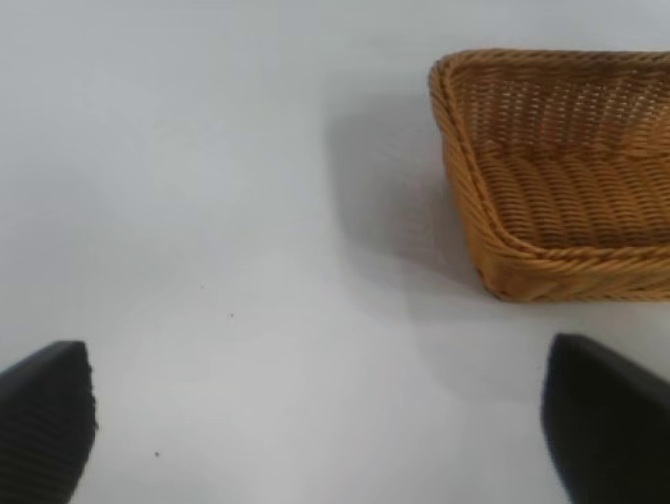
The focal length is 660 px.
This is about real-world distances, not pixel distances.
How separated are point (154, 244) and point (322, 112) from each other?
0.605 ft

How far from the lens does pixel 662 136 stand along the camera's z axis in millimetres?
523

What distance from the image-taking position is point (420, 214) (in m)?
0.49

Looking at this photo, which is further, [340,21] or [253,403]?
[340,21]

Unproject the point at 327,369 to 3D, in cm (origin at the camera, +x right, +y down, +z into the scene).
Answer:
(-0.4, 7.1, 40.3)

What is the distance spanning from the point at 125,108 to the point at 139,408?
256 millimetres

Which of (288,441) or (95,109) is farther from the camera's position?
(95,109)

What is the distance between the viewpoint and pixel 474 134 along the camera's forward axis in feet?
1.65

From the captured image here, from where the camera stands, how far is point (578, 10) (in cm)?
67.2

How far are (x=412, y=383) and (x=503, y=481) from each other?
0.07 metres

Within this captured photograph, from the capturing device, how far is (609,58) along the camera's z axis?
0.48 metres

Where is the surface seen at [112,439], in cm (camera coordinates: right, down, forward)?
(-12.2, 10.2, 36.5)

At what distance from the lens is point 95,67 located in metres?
0.55

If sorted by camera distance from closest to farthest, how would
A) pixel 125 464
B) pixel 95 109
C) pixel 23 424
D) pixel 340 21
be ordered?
pixel 23 424
pixel 125 464
pixel 95 109
pixel 340 21

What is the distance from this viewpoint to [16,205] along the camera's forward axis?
456 millimetres

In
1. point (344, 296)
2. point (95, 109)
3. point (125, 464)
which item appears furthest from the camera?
point (95, 109)

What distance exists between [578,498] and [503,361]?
312 millimetres

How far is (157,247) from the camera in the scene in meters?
0.45

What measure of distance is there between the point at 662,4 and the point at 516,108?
0.32 metres

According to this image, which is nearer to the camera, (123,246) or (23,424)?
(23,424)

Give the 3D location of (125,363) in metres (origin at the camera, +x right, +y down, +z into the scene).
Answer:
(-0.124, 0.066, 0.393)

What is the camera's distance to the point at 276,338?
412 millimetres

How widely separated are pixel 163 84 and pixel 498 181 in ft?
0.93
